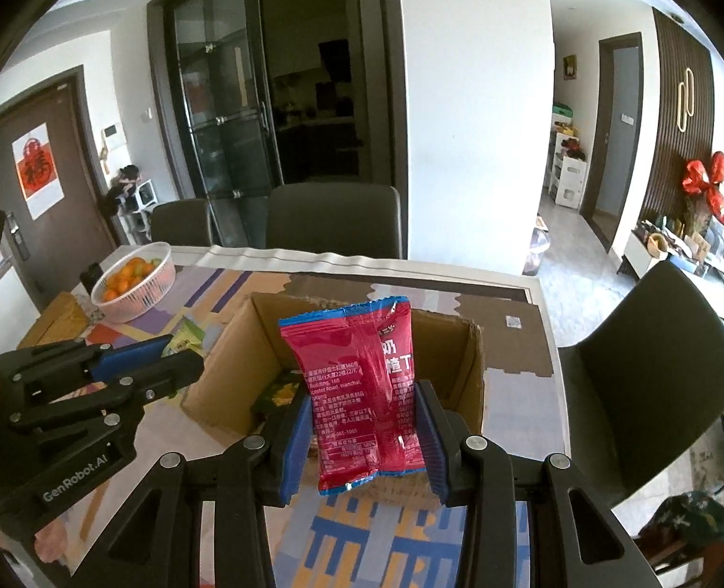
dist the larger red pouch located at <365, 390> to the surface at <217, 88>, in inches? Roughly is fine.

roughly 73 inches

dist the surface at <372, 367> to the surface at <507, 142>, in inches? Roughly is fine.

roughly 48 inches

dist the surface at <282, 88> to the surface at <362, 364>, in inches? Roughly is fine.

roughly 152 inches

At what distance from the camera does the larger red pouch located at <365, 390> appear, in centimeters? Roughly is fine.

10 centimeters or so.

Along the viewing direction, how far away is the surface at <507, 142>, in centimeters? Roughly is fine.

Somewhere near 96 centimeters.

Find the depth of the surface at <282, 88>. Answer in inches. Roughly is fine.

About 111 inches.

